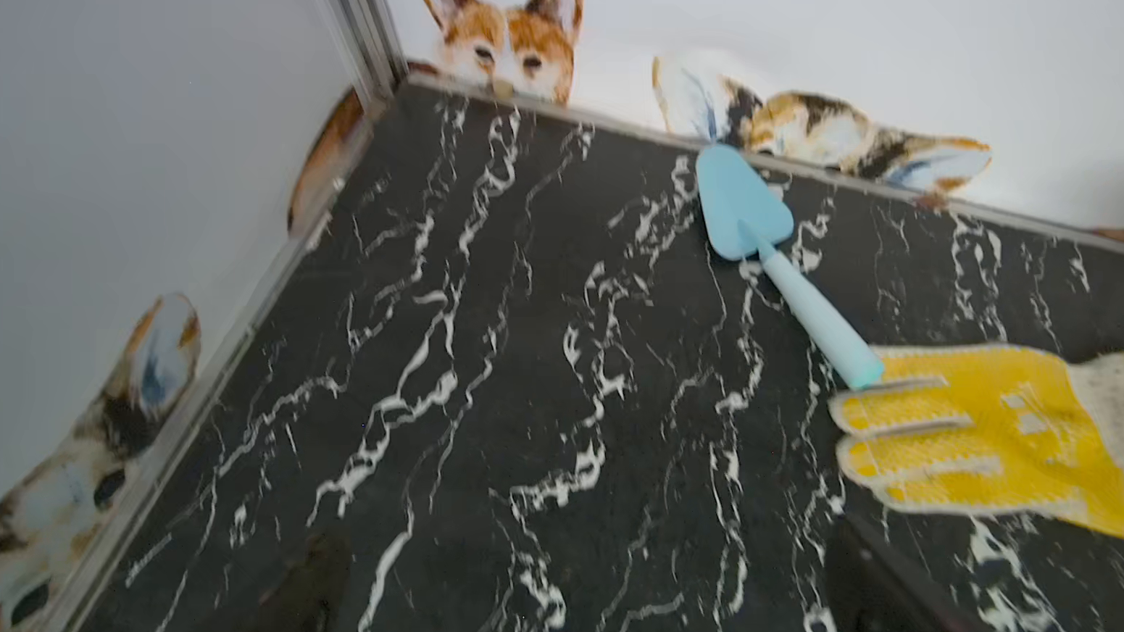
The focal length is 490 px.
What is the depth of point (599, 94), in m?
0.445
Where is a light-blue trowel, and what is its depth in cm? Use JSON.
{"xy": [748, 217], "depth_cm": 37.3}
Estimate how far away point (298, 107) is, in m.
0.397
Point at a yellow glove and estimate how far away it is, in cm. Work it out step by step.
Location: (985, 429)
Edge pixels: (1018, 510), (1029, 348)
Apparent size = sqrt((1029 - 1018)^2 + (510 - 348)^2) = 162 px
Actual size ≈ 10.6 cm
Distance from the camera = focal length * actual size / apparent size = 490 * 10.6 / 162 = 32.1 cm
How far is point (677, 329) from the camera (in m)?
0.343
